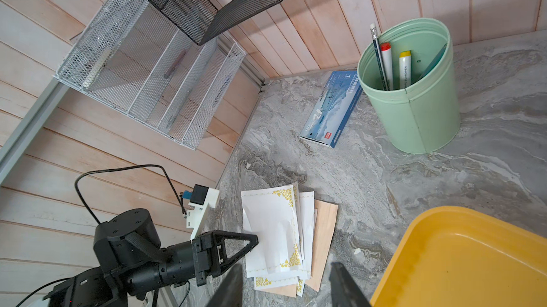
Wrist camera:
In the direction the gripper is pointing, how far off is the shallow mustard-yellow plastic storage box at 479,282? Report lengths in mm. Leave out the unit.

95

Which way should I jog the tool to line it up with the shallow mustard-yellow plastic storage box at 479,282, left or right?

right

